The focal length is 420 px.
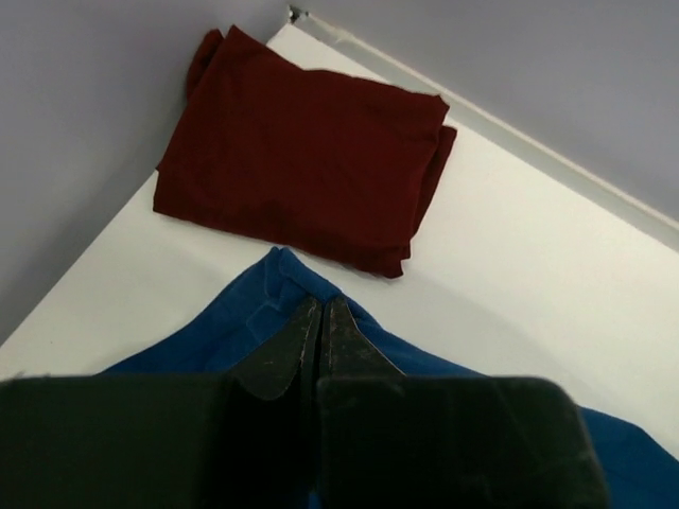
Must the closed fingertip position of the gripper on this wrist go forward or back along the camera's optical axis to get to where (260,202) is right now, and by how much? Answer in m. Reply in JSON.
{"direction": "forward", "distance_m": 0.220}

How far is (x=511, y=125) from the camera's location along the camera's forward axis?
1.498 ft

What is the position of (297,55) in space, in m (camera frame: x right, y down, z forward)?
(-0.052, -0.235, 0.473)

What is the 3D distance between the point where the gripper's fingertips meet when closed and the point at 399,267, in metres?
0.220

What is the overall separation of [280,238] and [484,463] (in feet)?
1.146

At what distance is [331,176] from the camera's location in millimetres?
383

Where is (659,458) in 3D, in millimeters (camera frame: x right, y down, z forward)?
(259, 162, 337)

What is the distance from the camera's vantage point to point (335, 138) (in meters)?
0.397

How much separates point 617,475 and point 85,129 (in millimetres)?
522

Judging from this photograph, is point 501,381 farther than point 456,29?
No

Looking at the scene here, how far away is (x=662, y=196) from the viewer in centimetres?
41.6

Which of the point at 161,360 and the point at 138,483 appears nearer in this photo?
the point at 138,483

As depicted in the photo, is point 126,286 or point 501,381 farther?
point 126,286

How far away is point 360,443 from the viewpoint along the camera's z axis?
3.0 centimetres

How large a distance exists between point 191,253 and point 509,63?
35.3 centimetres

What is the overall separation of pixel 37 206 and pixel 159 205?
96mm

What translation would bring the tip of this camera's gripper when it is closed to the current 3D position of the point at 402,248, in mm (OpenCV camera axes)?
(58, -26, 209)

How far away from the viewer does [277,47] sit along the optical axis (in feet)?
1.556

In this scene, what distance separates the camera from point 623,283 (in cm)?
40.5

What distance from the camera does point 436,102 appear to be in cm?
39.5

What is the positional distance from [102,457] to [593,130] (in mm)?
477

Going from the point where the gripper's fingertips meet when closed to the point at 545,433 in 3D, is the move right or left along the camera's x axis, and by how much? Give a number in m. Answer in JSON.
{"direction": "right", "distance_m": 0.021}

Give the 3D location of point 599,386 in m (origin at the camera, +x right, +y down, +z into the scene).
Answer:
(0.235, 0.115, 0.375)

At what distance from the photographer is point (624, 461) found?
1.097 ft

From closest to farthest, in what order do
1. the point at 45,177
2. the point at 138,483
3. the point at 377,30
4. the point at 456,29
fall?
the point at 138,483
the point at 45,177
the point at 456,29
the point at 377,30

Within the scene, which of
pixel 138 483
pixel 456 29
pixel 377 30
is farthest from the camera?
pixel 377 30

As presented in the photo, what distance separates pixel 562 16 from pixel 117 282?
17.46 inches
